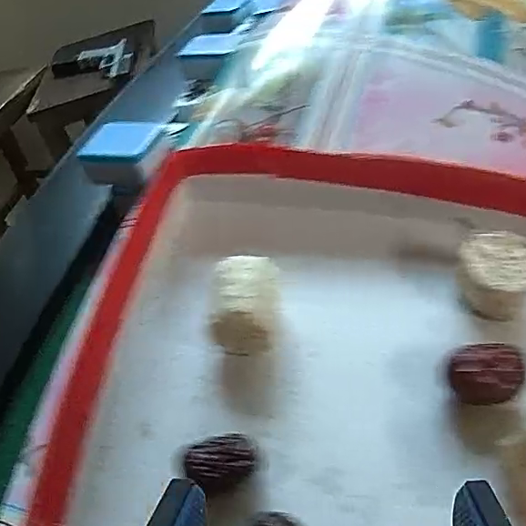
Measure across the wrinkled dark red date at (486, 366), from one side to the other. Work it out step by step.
True size: about 2.0 cm
Opposite edges: (486, 343), (486, 404)
Size in the image = 404 - 343 = 61 px
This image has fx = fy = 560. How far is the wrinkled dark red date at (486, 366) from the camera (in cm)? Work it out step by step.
Depth = focal length * true size / size in the image = 560 * 2.0 / 61 = 18.4 cm
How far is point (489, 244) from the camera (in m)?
0.20
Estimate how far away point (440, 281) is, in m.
0.22
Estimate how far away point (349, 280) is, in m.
0.22
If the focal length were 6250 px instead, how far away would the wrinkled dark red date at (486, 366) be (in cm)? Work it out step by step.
Depth = focal length * true size / size in the image = 6250 * 2.0 / 61 = 204.9 cm
